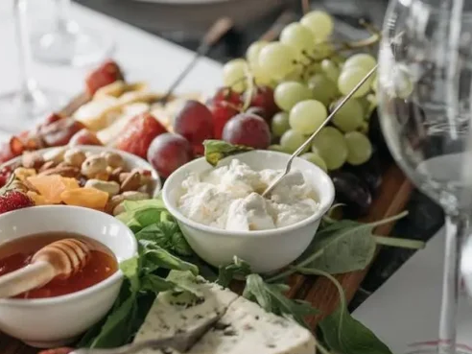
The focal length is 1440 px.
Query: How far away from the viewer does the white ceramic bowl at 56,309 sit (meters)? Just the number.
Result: 0.730
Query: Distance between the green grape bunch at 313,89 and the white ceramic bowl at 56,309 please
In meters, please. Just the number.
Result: 0.289
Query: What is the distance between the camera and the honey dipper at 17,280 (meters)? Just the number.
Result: 0.721
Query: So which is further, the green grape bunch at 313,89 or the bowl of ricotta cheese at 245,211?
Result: green grape bunch
